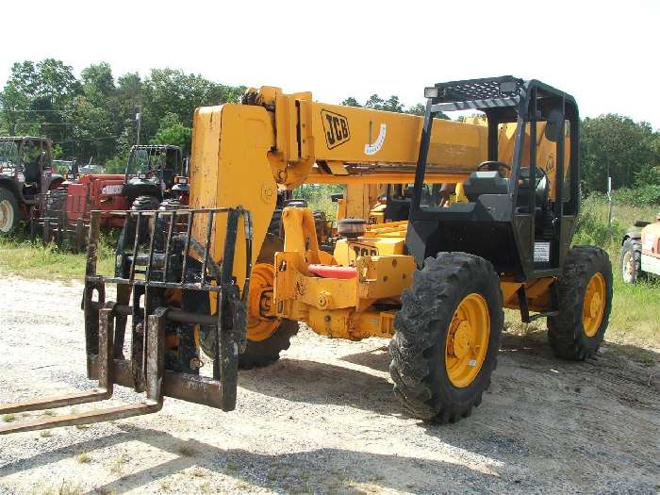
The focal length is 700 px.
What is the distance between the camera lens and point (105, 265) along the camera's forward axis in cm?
1388

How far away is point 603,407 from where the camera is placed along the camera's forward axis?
6141 millimetres

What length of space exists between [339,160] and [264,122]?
846mm

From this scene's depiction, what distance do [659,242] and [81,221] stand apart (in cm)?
1174

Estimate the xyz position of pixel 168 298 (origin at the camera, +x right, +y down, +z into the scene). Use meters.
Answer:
(-1.13, 0.36, 4.89)

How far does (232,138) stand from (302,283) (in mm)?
1616

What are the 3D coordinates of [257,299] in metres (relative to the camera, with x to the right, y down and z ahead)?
(-0.68, 0.49, 6.58)

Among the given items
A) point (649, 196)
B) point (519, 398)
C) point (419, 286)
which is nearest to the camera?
point (419, 286)

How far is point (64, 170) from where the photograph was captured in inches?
979

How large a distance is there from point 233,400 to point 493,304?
2404 millimetres

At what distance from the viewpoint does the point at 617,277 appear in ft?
43.7

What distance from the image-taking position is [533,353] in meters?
8.10

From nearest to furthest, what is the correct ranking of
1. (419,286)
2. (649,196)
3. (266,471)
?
(266,471) → (419,286) → (649,196)

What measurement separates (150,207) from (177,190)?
1450mm

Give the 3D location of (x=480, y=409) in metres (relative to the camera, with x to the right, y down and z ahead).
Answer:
(1.26, 1.36, 5.88)

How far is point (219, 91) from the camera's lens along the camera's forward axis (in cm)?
5644

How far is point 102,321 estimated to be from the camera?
4938mm

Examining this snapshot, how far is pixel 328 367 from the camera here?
23.5 feet

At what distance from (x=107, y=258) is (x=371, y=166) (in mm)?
9556

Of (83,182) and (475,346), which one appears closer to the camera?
(475,346)

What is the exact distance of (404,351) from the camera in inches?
201

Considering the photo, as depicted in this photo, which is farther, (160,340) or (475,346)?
(475,346)

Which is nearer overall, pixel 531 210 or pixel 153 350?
pixel 153 350
